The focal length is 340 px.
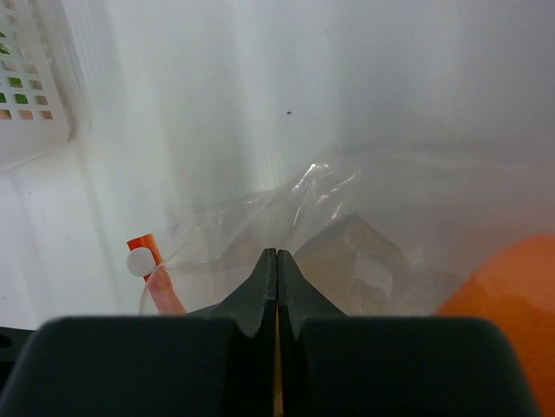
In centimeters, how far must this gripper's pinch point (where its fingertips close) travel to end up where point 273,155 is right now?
4.8

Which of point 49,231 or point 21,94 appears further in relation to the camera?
point 49,231

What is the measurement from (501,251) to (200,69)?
158 mm

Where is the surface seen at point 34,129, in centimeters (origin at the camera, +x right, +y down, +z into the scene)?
(-16.7, -5.6, 22.8)

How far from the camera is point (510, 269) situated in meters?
0.11

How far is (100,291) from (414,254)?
0.949 ft

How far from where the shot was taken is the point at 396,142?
5.08 inches

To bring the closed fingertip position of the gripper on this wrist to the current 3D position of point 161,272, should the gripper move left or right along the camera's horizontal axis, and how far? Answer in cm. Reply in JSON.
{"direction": "left", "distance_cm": 7.5}

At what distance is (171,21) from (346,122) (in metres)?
0.11

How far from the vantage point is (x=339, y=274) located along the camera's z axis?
0.16 m

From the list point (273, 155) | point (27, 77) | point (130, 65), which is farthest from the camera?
point (27, 77)

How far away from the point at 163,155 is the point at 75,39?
0.11 metres

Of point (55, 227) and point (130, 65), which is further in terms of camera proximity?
point (55, 227)

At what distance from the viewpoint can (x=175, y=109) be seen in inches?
7.58

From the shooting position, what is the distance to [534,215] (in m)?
0.11

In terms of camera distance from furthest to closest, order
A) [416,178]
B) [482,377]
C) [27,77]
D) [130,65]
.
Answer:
[27,77] → [130,65] → [416,178] → [482,377]

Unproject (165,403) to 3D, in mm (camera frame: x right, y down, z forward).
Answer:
(-10, 16, 29)

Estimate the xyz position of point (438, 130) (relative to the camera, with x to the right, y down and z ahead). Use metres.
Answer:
(0.056, -0.029, 0.120)

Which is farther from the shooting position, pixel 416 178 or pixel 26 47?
pixel 26 47

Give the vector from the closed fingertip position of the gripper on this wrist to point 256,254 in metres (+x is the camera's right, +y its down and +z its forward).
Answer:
(-0.012, 0.003, 0.037)

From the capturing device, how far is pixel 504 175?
11.2 centimetres

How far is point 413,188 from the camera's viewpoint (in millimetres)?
130

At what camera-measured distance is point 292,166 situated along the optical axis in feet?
0.52

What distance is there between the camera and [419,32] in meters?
0.12

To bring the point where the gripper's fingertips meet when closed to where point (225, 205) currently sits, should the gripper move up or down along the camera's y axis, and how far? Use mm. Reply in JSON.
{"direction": "up", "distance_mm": 23}

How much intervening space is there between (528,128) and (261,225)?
119mm

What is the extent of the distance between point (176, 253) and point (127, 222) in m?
0.07
